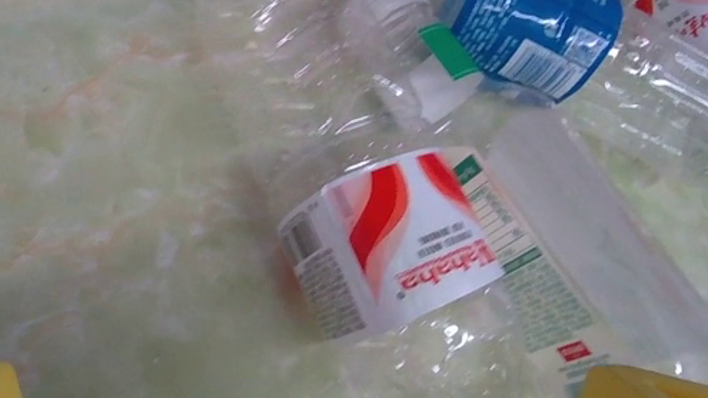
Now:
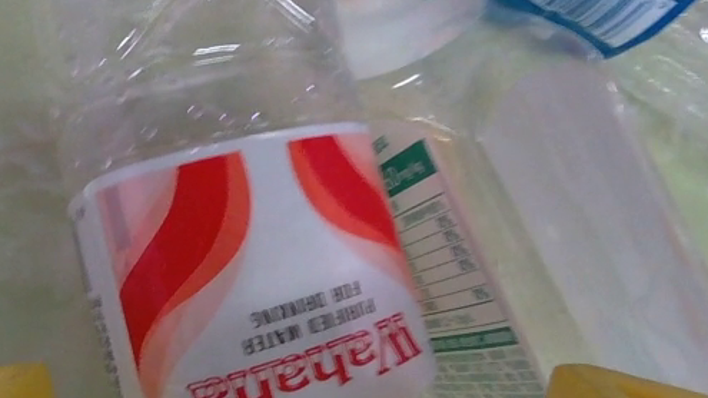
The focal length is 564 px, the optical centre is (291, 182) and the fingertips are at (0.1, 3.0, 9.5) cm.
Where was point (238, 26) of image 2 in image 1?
[378, 102]
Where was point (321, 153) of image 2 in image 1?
[431, 162]
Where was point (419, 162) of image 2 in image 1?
[471, 167]
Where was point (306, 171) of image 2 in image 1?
[428, 170]
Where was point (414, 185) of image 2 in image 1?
[470, 180]
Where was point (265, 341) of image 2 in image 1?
[428, 251]
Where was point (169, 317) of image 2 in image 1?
[378, 245]
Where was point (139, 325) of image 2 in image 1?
[363, 252]
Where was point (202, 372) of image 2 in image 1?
[401, 268]
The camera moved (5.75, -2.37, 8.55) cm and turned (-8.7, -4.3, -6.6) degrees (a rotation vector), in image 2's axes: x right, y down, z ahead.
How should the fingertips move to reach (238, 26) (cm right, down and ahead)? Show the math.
In image 1: (378, 102)
Lens distortion: small
With the camera's turn undone = (378, 102) rotated by (8.7, 4.3, 6.6) degrees = (440, 24)
Shift in x = 440 - 238 = 202 px
Pixels from centre = 440 - 291 = 149 px
Depth = (focal length * move right - pixels from centre * move ahead) / shift = (564 * 5.75 - 149 * 8.55) / 202 = (3243 - 1273.95) / 202 = 1969.05 / 202 = 9.7 cm
Right of the camera = (x - centre x) * depth / focal length = (238 - 291) * 9.7 / 564 = -0.9 cm
Down from the camera = (y - centre y) * depth / focal length = (26 - 182) * 9.7 / 564 = -2.7 cm
From the fingertips = (right, down, depth) - fingertips = (-0.9, -2.7, 9.7) - (0.1, 3.0, 9.5) = (-1.0, -5.7, 0.2) cm
Would the fingertips close on that exact spot? no
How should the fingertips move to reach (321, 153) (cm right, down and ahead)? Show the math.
In image 1: (431, 162)
Lens distortion: small
With the camera's turn undone = (431, 162) rotated by (8.7, 4.3, 6.6) degrees = (486, 93)
Shift in x = 486 - 321 = 165 px
Pixels from centre = 486 - 291 = 195 px
Depth = (focal length * move right - pixels from centre * move ahead) / shift = (564 * 5.75 - 195 * 8.55) / 165 = (3243 - 1667.25) / 165 = 1575.75 / 165 = 9.6 cm
Right of the camera = (x - centre x) * depth / focal length = (321 - 291) * 9.6 / 564 = 0.5 cm
Down from the camera = (y - centre y) * depth / focal length = (153 - 182) * 9.6 / 564 = -0.5 cm
From the fingertips = (right, down, depth) - fingertips = (0.5, -0.5, 9.6) - (0.1, 3.0, 9.5) = (0.4, -3.5, 0.1) cm
Would the fingertips close on that exact spot? no
